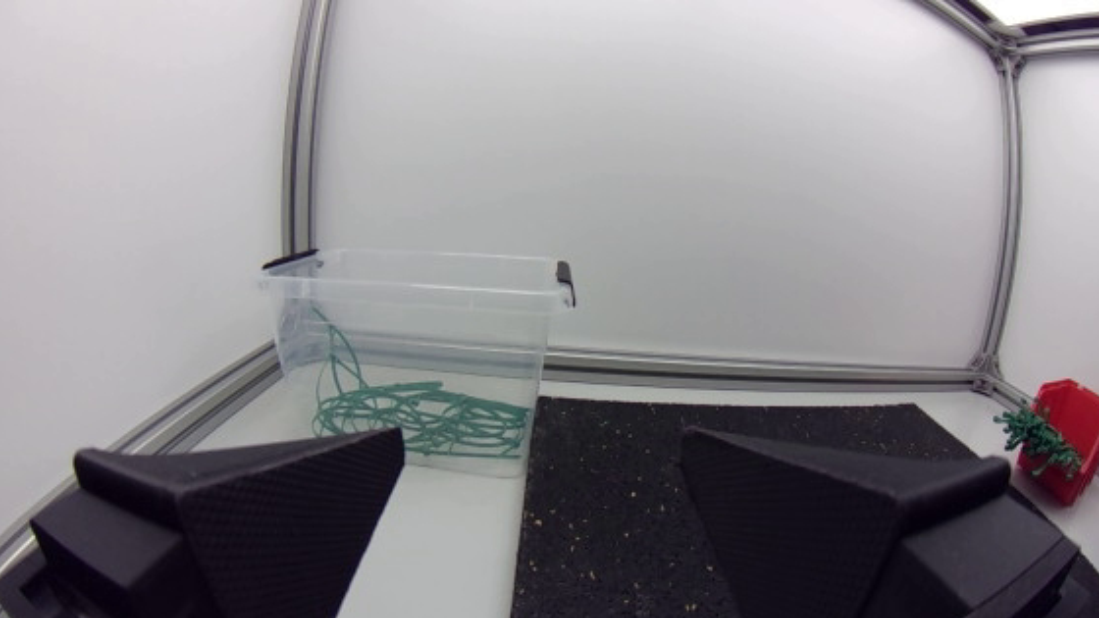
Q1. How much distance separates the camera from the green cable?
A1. 36.2 centimeters

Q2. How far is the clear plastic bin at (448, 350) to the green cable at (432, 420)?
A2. 6.8 centimeters

